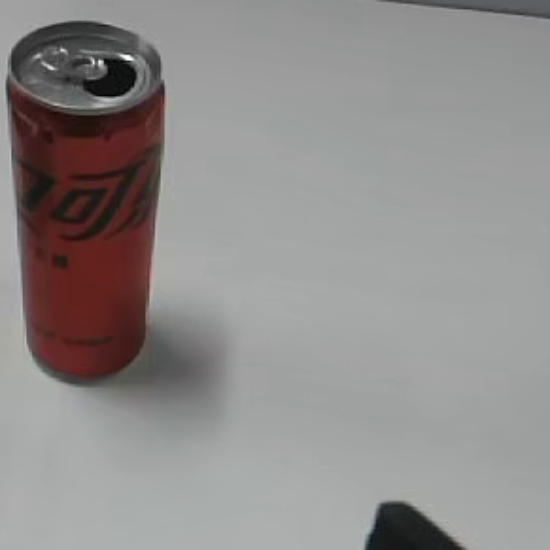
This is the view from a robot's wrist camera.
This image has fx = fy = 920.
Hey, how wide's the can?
roughly 2.0 in
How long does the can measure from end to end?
roughly 5.7 in
